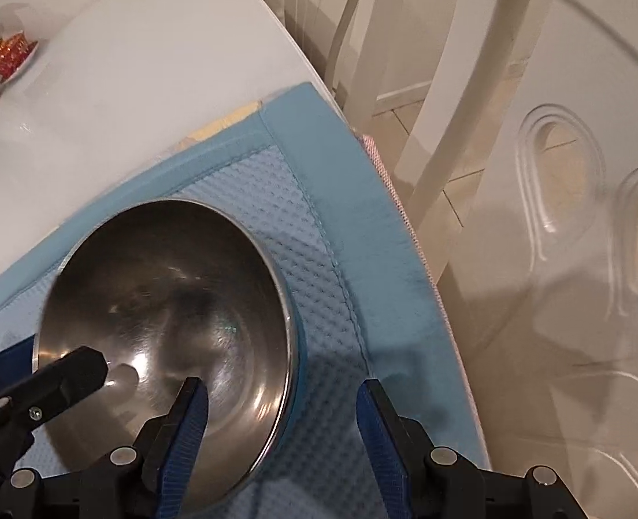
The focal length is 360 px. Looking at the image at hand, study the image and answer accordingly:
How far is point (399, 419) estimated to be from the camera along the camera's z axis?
0.295 ft

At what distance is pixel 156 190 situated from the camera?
0.202m

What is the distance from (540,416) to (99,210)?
331mm

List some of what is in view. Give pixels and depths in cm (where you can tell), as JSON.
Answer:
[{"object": "red dish", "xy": [10, 51]}, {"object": "white table", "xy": [112, 77], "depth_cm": 30.6}]

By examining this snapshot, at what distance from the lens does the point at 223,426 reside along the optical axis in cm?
13.6

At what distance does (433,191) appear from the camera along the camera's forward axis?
0.247m

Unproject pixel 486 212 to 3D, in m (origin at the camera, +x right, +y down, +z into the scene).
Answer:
(0.105, -0.031, 0.205)

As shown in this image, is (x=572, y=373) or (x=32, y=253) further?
(x=32, y=253)

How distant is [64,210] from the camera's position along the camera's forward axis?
243 millimetres

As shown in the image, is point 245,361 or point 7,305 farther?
point 7,305

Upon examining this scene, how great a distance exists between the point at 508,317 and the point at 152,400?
0.696 feet

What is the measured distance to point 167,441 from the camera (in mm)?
74

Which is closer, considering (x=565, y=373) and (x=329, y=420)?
(x=329, y=420)

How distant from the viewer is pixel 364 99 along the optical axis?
0.365m

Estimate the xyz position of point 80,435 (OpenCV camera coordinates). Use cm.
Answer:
(-9.7, 7.1, 10.9)

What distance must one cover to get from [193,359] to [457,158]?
0.642ft

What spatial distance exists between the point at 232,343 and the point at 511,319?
0.564ft

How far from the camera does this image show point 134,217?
12.8 centimetres
